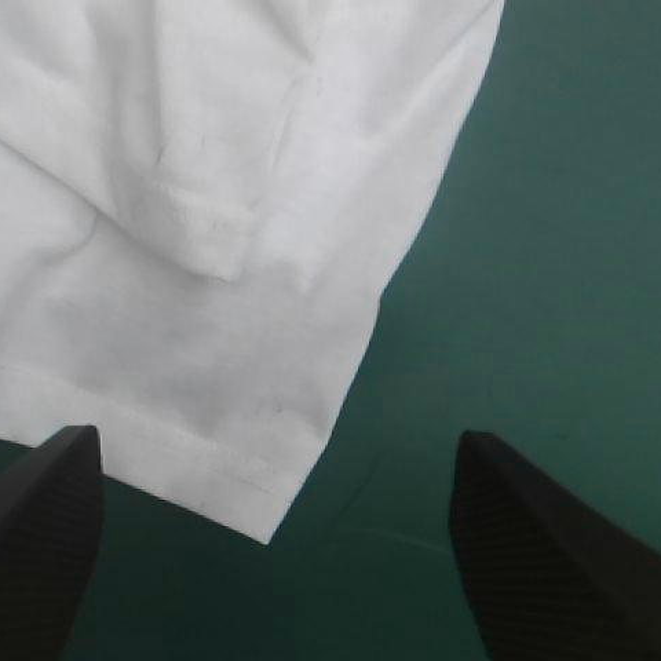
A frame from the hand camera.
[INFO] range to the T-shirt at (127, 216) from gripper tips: 4 inches
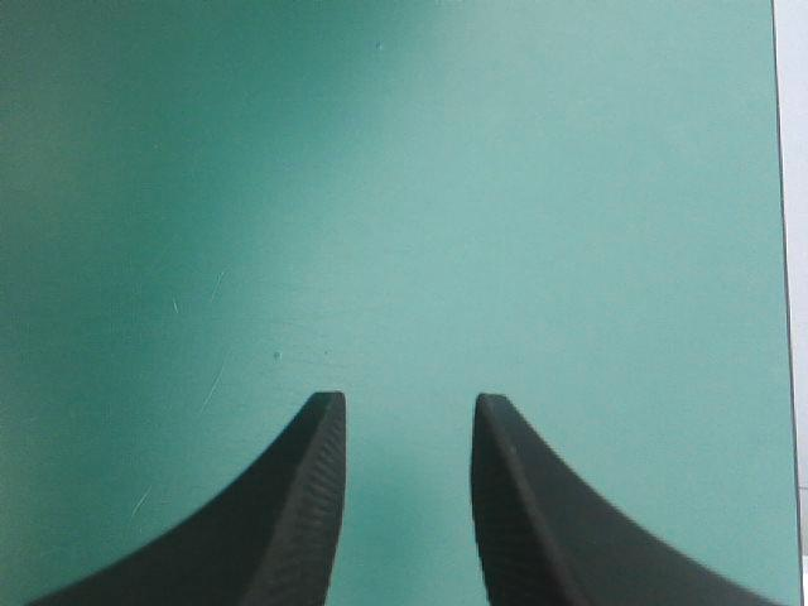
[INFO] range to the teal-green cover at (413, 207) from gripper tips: 13 inches
